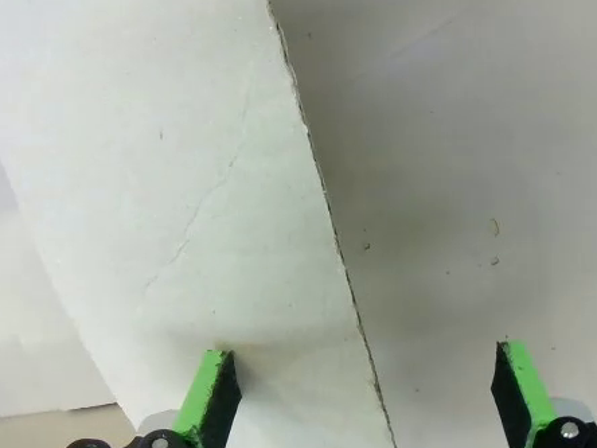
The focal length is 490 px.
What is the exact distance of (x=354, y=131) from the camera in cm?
25.9

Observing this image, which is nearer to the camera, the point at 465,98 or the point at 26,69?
the point at 26,69

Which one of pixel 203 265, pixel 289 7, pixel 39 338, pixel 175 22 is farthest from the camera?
pixel 39 338

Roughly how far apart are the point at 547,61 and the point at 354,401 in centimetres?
21.9

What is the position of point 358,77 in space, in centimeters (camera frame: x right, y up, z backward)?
(3.1, 7.8, -25.0)

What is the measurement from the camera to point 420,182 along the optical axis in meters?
0.27

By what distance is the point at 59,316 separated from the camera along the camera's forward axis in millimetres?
299

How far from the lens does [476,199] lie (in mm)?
270

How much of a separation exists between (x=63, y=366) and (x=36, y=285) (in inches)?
2.52

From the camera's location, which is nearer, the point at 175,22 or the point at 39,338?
the point at 175,22

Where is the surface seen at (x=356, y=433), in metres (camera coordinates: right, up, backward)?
(0.017, -0.065, -0.141)

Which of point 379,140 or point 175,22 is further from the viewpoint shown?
point 379,140

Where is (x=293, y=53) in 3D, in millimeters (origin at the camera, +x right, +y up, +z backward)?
(-4, 90, -247)

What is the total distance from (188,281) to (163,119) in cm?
4.4

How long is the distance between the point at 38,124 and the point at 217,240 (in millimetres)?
60

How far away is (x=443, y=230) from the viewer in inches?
10.89

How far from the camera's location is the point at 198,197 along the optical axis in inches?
4.68

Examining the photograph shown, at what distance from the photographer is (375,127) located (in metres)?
0.26

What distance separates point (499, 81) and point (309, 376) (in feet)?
0.65

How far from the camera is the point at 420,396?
317 mm

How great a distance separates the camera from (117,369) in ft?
0.48

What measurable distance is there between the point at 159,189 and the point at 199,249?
0.061ft

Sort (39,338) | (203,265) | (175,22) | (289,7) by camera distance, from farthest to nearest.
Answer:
(39,338), (289,7), (203,265), (175,22)
